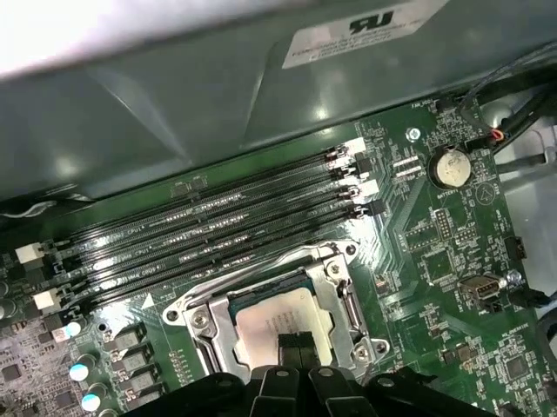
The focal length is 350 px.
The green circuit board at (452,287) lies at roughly 190 mm from the camera.
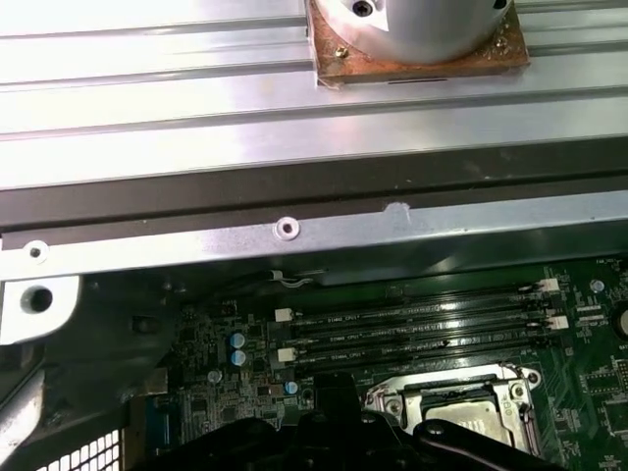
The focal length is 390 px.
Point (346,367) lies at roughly 215 mm from the camera.
